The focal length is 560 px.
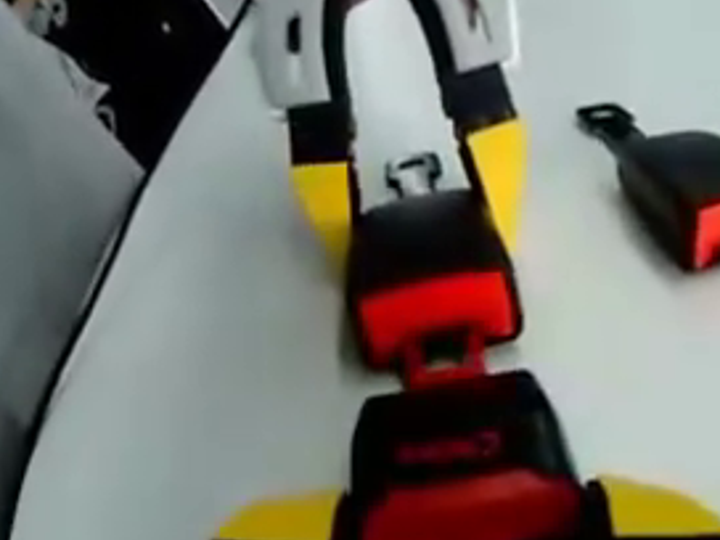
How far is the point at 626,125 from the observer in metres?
0.255

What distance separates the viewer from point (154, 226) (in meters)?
0.304

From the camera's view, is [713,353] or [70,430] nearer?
[713,353]

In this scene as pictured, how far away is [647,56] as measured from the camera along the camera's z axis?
358 mm

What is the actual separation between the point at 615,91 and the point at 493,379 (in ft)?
0.867

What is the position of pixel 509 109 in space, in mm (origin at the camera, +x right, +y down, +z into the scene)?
(52, -57, 187)

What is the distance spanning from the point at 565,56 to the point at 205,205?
28.6cm

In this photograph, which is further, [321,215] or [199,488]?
[321,215]

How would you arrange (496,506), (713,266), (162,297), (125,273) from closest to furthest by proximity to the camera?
(496,506)
(713,266)
(162,297)
(125,273)

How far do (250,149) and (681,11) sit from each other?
1.473ft

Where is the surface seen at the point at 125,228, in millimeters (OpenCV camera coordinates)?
(-141, -23, 315)

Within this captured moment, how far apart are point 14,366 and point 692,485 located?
26.2 cm

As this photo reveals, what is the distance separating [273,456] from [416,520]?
0.063 metres

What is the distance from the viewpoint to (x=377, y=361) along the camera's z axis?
0.537 feet

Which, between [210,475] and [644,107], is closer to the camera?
[210,475]

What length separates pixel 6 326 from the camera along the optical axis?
8.94 inches

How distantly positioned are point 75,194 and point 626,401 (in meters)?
0.325

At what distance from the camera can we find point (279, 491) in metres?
0.145

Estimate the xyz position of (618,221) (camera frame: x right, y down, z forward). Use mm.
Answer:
(101, -19, 203)

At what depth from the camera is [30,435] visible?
19.5cm

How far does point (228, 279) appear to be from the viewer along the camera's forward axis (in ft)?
0.781

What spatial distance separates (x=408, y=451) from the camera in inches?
4.49

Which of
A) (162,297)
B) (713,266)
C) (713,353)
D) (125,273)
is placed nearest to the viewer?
(713,353)
